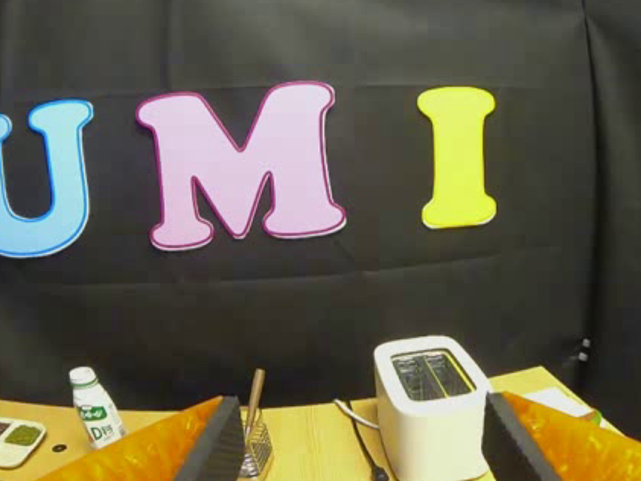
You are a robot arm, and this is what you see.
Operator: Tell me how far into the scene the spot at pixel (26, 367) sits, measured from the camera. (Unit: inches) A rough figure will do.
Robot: 35
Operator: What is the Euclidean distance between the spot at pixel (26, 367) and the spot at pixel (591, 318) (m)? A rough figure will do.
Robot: 1.34
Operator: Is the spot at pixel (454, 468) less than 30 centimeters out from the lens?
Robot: No
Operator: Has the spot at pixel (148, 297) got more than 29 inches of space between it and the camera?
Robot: Yes
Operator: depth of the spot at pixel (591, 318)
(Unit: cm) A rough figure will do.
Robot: 111
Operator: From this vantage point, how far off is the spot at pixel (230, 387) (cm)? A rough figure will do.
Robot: 98
